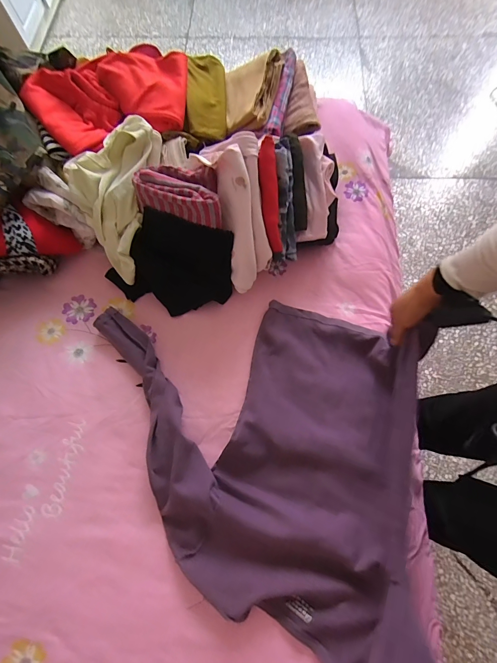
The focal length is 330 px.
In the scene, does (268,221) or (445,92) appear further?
(445,92)

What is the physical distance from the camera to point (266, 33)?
1.724m

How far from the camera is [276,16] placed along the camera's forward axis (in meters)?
1.732

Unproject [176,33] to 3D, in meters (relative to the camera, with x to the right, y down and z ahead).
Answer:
(-0.359, -1.486, 1.668)

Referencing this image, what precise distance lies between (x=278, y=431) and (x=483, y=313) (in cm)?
37.4

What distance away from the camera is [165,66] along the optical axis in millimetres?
737

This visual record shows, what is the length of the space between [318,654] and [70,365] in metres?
0.647

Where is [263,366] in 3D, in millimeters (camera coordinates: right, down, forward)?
(31, 71, 670)

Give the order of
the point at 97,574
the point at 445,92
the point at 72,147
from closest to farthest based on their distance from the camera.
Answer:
the point at 97,574, the point at 72,147, the point at 445,92

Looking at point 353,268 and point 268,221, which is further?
point 353,268

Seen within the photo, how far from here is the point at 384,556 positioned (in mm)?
527

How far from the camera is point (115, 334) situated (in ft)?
2.209

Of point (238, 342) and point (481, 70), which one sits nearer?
point (238, 342)

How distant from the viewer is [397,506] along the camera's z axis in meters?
0.565

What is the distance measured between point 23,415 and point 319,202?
715mm

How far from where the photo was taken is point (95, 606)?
54.1 centimetres

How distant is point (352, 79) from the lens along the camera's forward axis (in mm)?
1665

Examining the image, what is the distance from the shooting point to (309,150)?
26.74 inches

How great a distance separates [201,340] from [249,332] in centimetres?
10.1

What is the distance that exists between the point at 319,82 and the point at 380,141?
3.158 feet

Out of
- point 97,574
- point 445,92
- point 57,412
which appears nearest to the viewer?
point 97,574

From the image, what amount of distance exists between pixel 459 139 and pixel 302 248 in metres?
1.370

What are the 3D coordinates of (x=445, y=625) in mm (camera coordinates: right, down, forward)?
(558, 834, 949)
